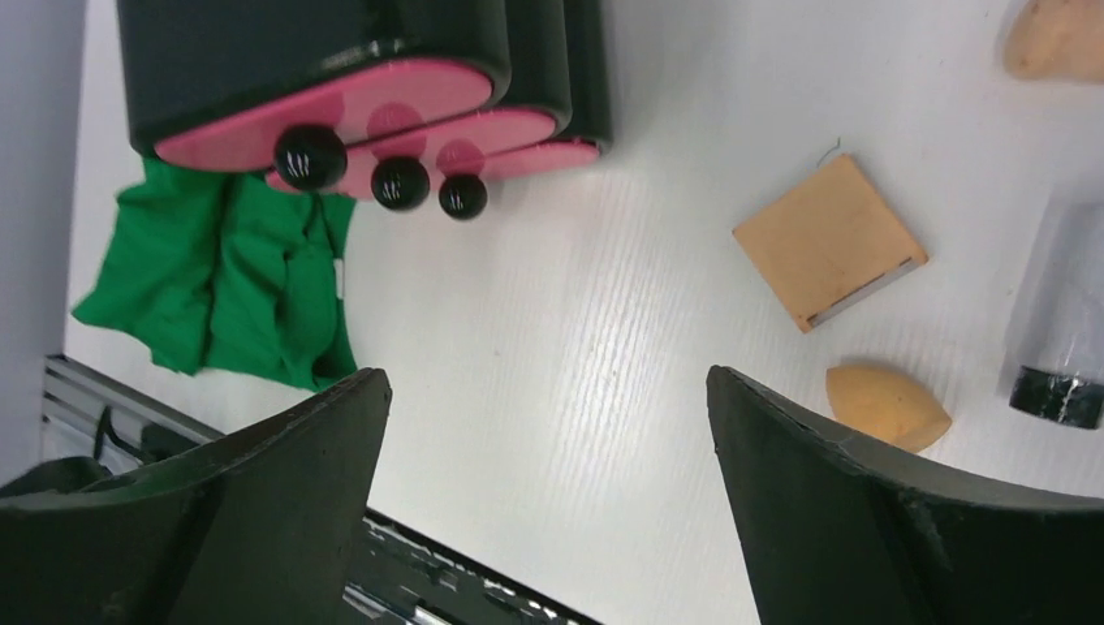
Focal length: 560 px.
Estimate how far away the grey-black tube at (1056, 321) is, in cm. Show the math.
Physical size ~ 9.6 cm
Edges: (1056, 208), (1056, 422)
Size in the image = 422 - 208 = 214 px
Distance = focal length * physical size / size in the image = 560 * 9.6 / 214 = 25.1 cm
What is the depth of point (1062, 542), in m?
0.047
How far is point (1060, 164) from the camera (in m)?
0.249
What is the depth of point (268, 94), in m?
0.207
